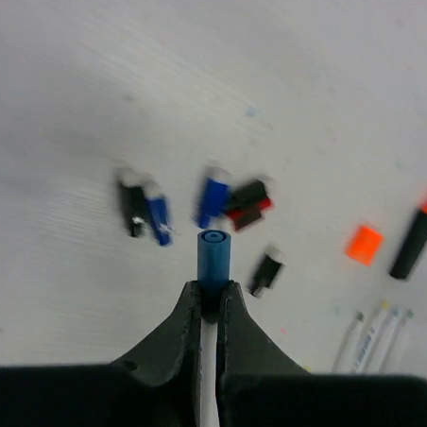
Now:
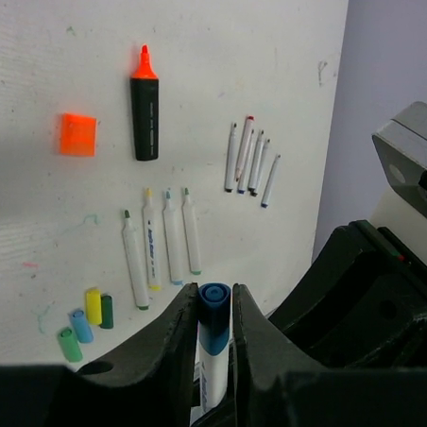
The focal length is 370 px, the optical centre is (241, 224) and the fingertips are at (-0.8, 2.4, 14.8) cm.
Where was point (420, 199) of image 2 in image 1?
out of view
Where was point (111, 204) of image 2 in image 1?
[354, 304]
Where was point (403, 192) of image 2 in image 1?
out of view
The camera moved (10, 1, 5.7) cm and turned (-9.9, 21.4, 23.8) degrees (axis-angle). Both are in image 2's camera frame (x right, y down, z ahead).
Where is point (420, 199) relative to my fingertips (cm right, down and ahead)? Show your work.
Same point in image 1: out of view, so can't triangulate
Depth ≈ 15.1 cm
Right of the camera = (x - centre x) · depth / focal length = (420 - 241) · 15.1 / 370 = 7.3 cm
Down from the camera = (y - centre y) · depth / focal length = (199 - 224) · 15.1 / 370 = -1.0 cm
Offset = (right, down, depth) - fingertips = (7.3, -1.0, 15.1) - (-0.8, 2.4, 14.8) = (8.1, -3.4, 0.3) cm
Between the fingers? no
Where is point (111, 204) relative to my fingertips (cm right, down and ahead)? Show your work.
Same point in image 1: (354, 304)
Lens distortion: small
Without the rotation = (354, 304) rotated by (9.9, -21.4, -23.8) degrees = (224, 216)
Shift in x = 224 - 111 = 113 px
Pixels from centre = 224 - 241 = -17 px
Depth = (focal length · move right - pixels from centre · move ahead) / shift = (370 · 10 - (-17) · 5.7) / 113 = (3700 - (-96.9)) / 113 = 3796.9 / 113 = 33.6 cm
Right of the camera = (x - centre x) · depth / focal length = (111 - 241) · 33.6 / 370 = -11.8 cm
Down from the camera = (y - centre y) · depth / focal length = (204 - 224) · 33.6 / 370 = -1.8 cm
Offset = (right, down, depth) - fingertips = (-11.8, -1.8, 33.6) - (-0.8, 2.4, 14.8) = (-11.0, -4.2, 18.8) cm
Between the fingers? no
